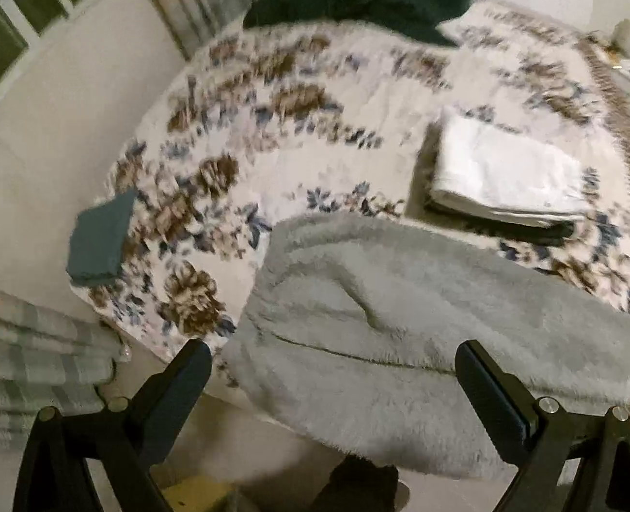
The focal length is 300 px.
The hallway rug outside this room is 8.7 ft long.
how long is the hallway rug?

8.7 ft

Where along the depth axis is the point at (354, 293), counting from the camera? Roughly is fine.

49 centimetres

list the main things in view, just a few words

bed, folded cloths, fluffy fabric, curtains, gripper fingers

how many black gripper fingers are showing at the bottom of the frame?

two

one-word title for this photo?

Laundry

